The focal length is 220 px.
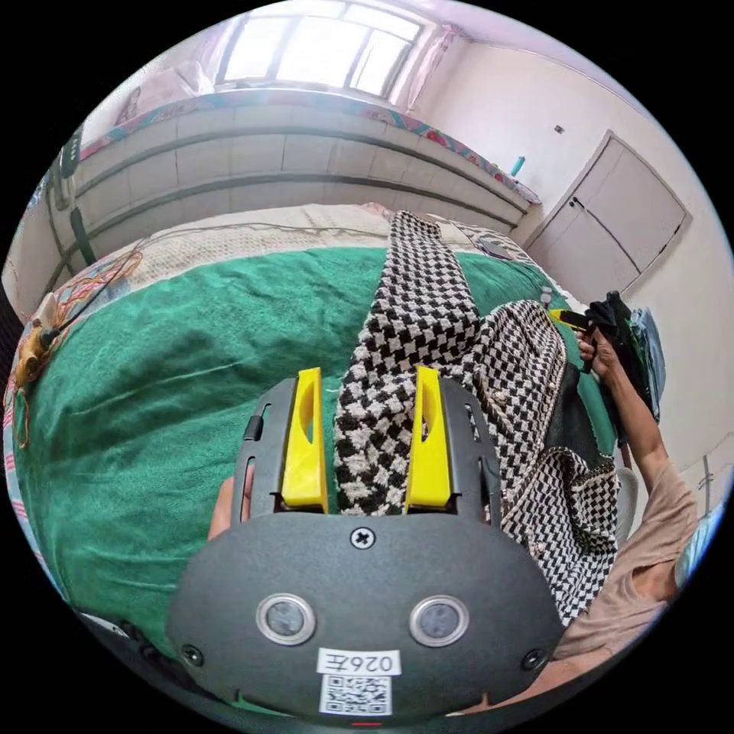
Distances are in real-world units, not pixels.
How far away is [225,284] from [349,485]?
242mm

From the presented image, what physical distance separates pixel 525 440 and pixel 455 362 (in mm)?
140

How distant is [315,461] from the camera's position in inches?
2.83

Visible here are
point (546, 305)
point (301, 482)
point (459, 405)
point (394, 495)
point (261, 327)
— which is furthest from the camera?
point (546, 305)

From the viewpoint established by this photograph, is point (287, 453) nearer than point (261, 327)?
Yes

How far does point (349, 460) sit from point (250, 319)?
0.537ft

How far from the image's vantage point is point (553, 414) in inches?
10.71

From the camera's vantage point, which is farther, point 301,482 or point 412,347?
point 412,347

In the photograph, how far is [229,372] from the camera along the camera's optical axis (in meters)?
0.170

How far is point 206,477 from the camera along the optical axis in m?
0.132

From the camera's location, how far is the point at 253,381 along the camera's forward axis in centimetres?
17.8

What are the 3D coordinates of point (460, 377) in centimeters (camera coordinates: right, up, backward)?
(9.5, -0.5, -22.1)

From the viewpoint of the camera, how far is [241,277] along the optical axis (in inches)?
8.32

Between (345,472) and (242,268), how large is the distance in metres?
0.251

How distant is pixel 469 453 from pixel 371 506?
9.2 cm

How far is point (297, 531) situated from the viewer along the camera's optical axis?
45 millimetres

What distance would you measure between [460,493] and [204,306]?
263mm

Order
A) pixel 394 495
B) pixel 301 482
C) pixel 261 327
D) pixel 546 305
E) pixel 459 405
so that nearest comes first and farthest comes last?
1. pixel 301 482
2. pixel 459 405
3. pixel 394 495
4. pixel 261 327
5. pixel 546 305

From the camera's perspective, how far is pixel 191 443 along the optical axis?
140 millimetres

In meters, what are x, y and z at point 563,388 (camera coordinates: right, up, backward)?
(0.368, -0.029, -0.320)

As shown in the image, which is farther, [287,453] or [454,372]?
[454,372]

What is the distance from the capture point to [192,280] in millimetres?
188

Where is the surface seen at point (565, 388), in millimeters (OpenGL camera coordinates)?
(377, -31, -322)
